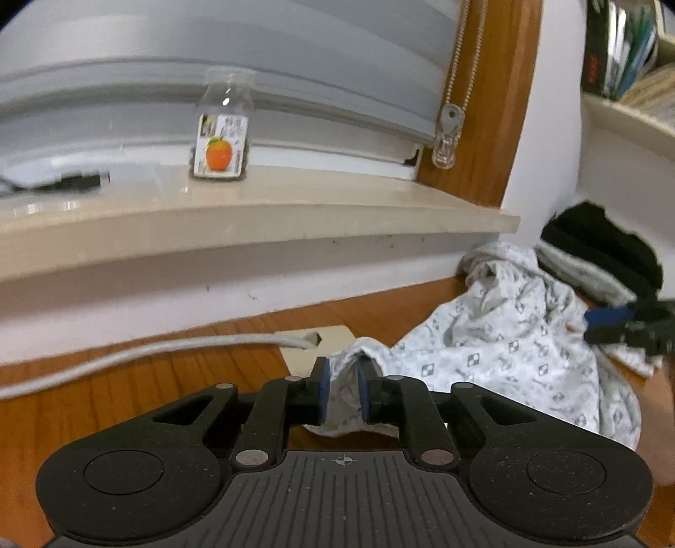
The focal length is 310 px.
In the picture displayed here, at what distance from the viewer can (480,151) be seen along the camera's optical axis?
0.360m

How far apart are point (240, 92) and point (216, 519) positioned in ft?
0.784

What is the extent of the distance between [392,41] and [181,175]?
0.270 metres

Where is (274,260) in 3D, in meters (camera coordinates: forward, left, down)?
(0.251, 0.059, -0.020)

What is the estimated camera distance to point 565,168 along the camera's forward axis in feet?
1.971

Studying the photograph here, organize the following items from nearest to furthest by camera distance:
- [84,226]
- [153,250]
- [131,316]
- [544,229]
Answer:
[84,226], [153,250], [131,316], [544,229]

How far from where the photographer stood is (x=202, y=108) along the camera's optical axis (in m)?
0.185

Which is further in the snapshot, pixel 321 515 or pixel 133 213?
pixel 133 213

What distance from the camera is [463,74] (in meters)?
0.331

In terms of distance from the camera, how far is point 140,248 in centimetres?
14.0

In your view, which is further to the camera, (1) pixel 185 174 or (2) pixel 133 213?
(1) pixel 185 174

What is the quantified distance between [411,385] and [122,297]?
19.8cm

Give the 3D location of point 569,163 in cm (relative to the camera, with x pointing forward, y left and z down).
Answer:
(60.6, -55.9, -30.8)

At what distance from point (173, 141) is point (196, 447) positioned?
249mm

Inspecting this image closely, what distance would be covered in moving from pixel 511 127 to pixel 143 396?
1.585 feet

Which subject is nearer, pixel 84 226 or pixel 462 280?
pixel 84 226

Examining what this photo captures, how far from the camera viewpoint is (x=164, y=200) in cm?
14.9

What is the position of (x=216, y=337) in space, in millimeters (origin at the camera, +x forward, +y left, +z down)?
(211, 93, 37)

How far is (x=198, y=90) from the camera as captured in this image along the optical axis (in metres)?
0.191

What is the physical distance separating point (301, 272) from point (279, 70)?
185 millimetres

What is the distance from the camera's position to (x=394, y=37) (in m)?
0.272

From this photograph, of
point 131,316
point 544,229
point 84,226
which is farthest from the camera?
point 544,229

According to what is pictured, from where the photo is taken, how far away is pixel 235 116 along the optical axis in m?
0.189
